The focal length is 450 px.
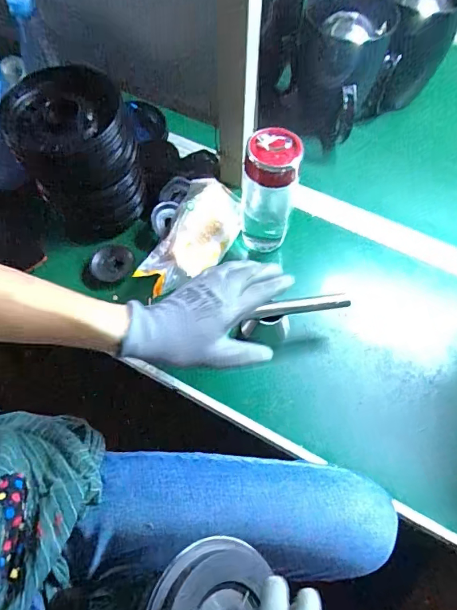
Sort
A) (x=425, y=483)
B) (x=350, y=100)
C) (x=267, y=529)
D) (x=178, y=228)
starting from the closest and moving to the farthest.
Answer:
(x=267, y=529) < (x=425, y=483) < (x=178, y=228) < (x=350, y=100)

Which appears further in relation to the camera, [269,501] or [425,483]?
[425,483]

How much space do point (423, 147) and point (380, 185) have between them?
0.10m

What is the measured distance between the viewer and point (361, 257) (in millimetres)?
648

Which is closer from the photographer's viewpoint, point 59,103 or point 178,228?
point 59,103

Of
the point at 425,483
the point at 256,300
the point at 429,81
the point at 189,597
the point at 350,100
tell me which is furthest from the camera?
the point at 429,81

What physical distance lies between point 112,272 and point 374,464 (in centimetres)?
41.6

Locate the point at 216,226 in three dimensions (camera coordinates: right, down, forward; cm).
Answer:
(-1.7, -11.1, 63.3)

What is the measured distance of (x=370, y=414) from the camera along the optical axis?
0.55m

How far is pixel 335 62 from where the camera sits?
699 millimetres

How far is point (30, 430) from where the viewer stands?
0.49 m

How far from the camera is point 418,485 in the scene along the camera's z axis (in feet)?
1.68

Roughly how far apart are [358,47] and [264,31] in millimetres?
196

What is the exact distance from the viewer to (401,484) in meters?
0.51

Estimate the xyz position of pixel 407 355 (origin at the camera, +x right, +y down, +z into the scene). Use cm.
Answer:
(24.3, 6.9, 60.5)

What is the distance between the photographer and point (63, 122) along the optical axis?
1.767 feet

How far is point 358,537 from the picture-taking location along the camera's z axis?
39.2 centimetres

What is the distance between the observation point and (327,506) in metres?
0.40

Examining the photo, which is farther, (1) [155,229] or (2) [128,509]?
(1) [155,229]

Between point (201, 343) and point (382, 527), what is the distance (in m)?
0.23

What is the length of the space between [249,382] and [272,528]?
203 millimetres

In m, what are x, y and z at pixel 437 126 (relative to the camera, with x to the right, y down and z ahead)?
(0.363, -0.310, 0.775)

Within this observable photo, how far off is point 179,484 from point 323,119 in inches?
24.36
